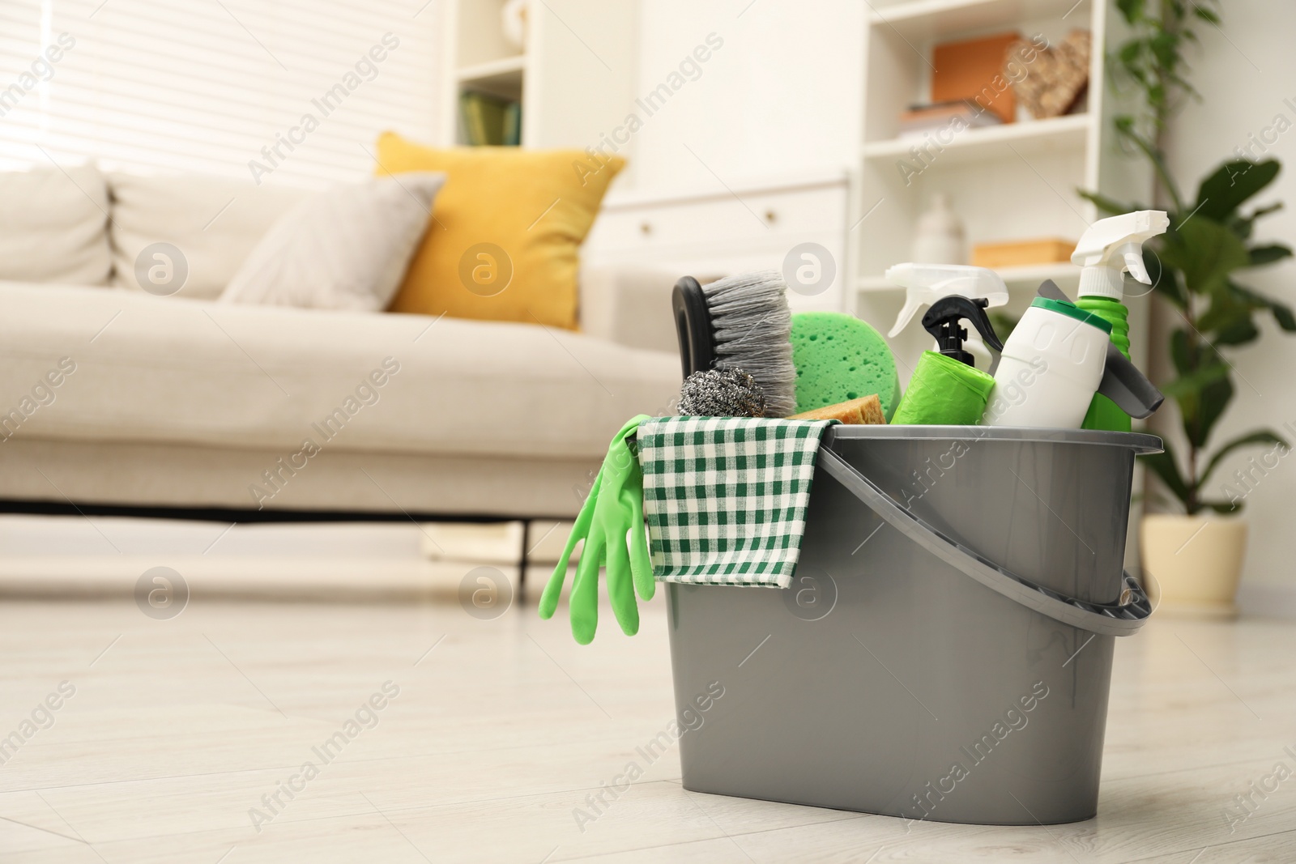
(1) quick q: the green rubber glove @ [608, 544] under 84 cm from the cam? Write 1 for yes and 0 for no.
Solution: 0
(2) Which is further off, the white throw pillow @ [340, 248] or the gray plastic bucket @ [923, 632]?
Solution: The white throw pillow
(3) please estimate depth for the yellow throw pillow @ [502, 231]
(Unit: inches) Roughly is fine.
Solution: 124 in
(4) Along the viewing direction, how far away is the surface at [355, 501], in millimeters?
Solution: 2701 mm
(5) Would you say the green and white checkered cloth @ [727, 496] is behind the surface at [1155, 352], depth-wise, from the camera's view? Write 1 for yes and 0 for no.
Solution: 0
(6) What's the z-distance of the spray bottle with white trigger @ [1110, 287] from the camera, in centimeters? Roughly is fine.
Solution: 141 cm
